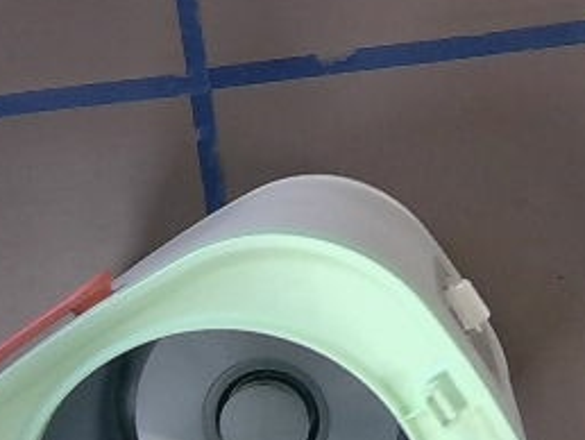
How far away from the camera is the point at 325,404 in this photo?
43.4cm

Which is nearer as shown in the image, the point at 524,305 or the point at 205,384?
the point at 205,384

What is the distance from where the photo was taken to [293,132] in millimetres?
473

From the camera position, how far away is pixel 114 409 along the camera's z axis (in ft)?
1.471

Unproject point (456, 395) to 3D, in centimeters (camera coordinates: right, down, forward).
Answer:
(4.9, 5.2, 31.2)

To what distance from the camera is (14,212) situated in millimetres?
501

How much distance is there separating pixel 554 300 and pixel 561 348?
0.075ft

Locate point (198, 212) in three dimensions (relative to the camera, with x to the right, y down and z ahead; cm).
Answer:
(-4.3, -0.4, 48.8)

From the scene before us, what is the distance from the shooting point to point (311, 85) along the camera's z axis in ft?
1.531

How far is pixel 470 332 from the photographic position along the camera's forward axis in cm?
37.5

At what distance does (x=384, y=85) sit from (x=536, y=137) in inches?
2.81

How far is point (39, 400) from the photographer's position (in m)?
0.326

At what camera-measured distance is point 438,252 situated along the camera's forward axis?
1.412ft

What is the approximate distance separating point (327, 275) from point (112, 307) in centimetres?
6.6

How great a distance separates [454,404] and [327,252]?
5.9 centimetres

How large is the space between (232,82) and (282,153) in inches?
1.52

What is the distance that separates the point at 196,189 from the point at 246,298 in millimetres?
183

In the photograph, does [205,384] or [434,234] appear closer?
[205,384]

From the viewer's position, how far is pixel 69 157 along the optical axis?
0.491 metres

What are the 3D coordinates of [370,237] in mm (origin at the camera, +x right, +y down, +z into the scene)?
(26, 6, 351)
